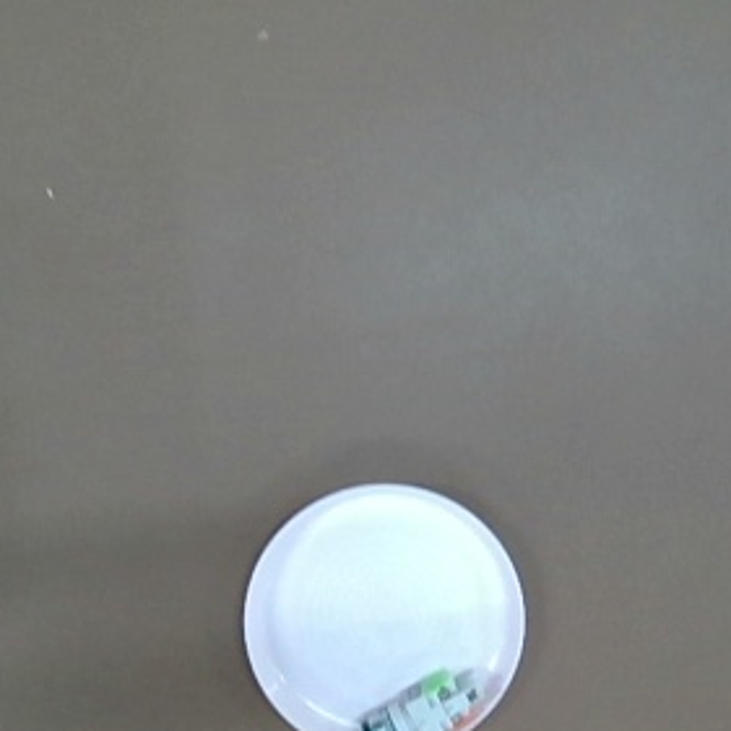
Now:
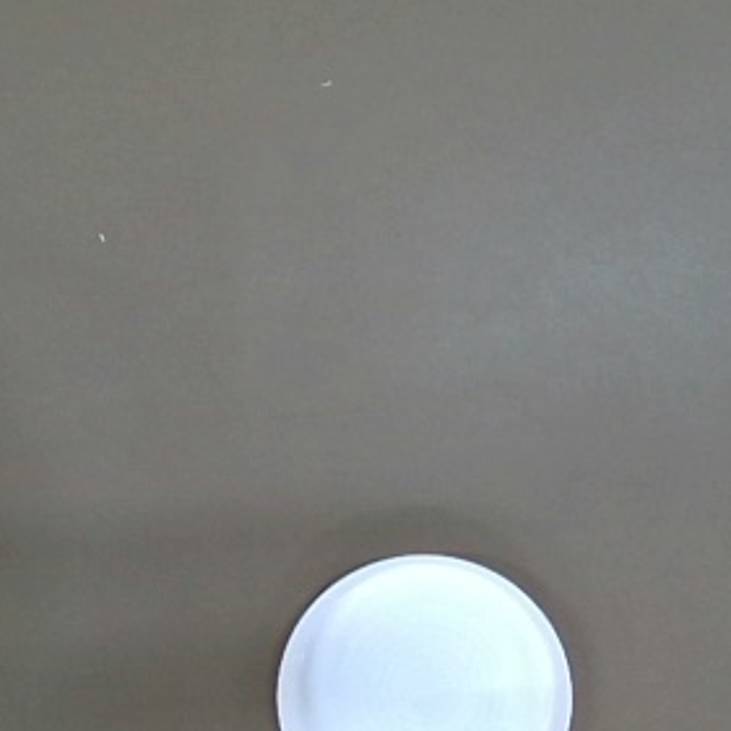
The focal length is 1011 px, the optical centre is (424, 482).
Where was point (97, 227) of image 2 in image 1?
[44, 182]
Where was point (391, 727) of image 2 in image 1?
[355, 651]
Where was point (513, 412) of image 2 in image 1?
[457, 346]
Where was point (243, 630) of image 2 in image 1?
[208, 568]
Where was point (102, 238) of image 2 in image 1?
[50, 192]
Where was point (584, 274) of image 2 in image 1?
[517, 211]
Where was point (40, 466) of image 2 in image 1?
[1, 419]
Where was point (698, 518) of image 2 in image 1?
[635, 439]
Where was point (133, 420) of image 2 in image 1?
[91, 369]
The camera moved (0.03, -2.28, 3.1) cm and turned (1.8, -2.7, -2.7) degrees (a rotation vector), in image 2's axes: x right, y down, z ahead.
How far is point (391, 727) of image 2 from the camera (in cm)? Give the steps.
In image 1: (355, 651)
Lens distortion: small
With the camera's turn undone = (355, 651) rotated by (-1.8, 2.7, 2.7) degrees = (394, 681)
Shift in y = 681 − 727 = -46 px
Pixels from centre = 681 − 482 = 199 px
Depth = (focal length × move down − pixels from centre × move ahead) ÷ shift = (1011 × (-2.28) − 199 × 3.1) ÷ (-46) = (-2305.08 − 616.9) ÷ (-46) = -2921.98 ÷ (-46) = 63.5 cm
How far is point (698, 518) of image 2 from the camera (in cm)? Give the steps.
In image 1: (635, 439)
Lens distortion: small
With the camera's turn undone = (635, 439) rotated by (-1.8, 2.7, 2.7) degrees = (686, 482)
Shift in y = 482 − 518 = -36 px
Pixels from centre = 482 − 482 = 0 px
Depth = (focal length × move down − pixels from centre × move ahead) ÷ shift = (1011 × (-2.28) − 0 × 3.1) ÷ (-36) = (-2305.08 − 0) ÷ (-36) = -2305.08 ÷ (-36) = 64.0 cm
